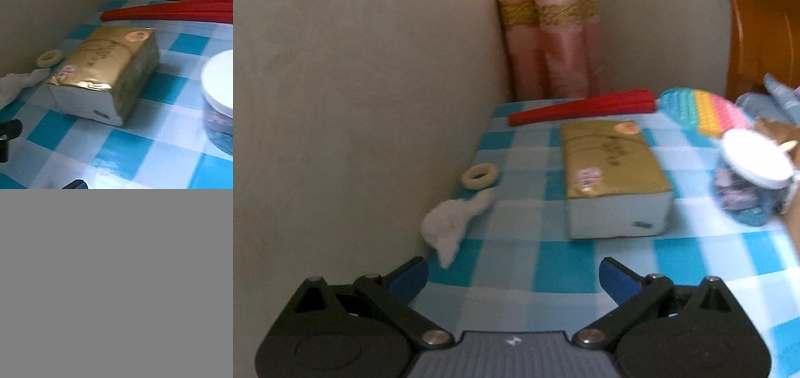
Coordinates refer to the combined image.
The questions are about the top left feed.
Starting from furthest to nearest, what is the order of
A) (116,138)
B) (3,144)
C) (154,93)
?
(154,93) > (116,138) > (3,144)

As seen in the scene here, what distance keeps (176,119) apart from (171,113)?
0.041ft

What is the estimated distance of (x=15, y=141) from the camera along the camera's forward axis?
1.149 ft

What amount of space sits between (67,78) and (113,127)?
0.268 feet

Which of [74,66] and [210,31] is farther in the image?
[210,31]

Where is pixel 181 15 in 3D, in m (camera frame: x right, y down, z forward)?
(0.116, -0.150, 0.477)

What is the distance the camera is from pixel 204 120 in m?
0.27

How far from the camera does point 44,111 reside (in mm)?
378

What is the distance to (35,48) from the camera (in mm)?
474

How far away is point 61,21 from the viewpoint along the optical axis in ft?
1.69

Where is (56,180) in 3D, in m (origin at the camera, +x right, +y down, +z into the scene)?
(-0.070, 0.094, 0.286)

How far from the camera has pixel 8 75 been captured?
0.41 meters

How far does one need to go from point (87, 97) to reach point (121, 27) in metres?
0.13

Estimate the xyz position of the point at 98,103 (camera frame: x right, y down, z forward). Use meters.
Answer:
(-0.021, 0.010, 0.305)

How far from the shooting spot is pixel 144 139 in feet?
0.98

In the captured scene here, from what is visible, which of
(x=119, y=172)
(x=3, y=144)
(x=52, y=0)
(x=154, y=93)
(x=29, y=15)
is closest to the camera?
(x=3, y=144)

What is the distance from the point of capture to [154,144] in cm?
28.9

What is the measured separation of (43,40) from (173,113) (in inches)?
11.66

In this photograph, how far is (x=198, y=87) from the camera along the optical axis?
0.34m

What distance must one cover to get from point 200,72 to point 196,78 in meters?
0.01

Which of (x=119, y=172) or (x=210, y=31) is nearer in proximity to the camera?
(x=119, y=172)

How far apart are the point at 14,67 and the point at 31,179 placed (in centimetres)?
22.0

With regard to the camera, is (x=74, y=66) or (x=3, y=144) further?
(x=74, y=66)
